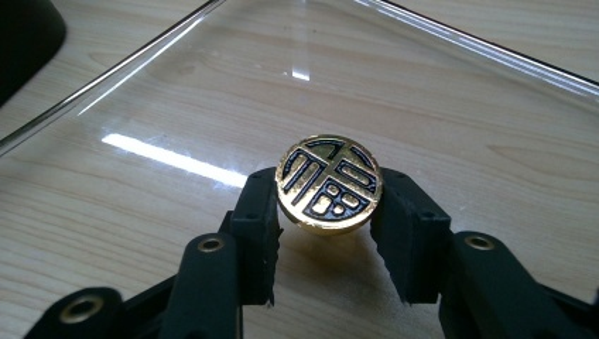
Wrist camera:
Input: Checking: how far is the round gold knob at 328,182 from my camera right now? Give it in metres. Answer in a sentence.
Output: The camera is separated from the round gold knob at 328,182 by 0.086 m.
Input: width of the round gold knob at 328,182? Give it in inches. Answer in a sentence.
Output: To fit around the round gold knob at 328,182, the fingers should spread 1.2 in.
